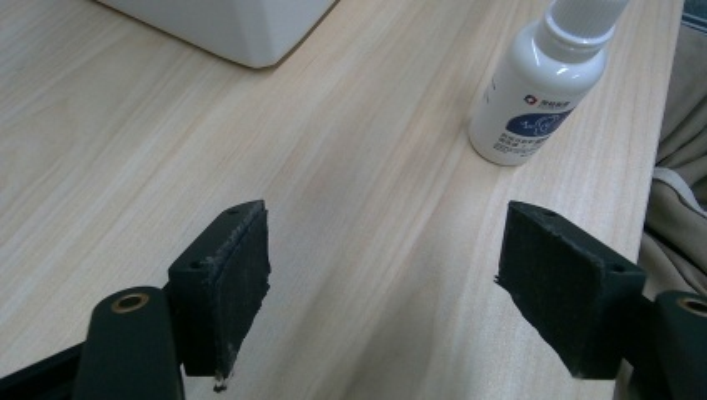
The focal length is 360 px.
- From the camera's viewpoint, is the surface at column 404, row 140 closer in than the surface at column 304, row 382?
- Nope.
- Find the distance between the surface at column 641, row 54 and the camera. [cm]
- About 18.7 centimeters.
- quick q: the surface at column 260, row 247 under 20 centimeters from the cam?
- Yep.
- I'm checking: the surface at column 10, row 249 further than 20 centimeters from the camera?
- Nope.
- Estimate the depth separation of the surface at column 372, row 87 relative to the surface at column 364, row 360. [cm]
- About 4.7 centimeters.
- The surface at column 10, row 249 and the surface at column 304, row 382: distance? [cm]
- About 12.6 centimeters.
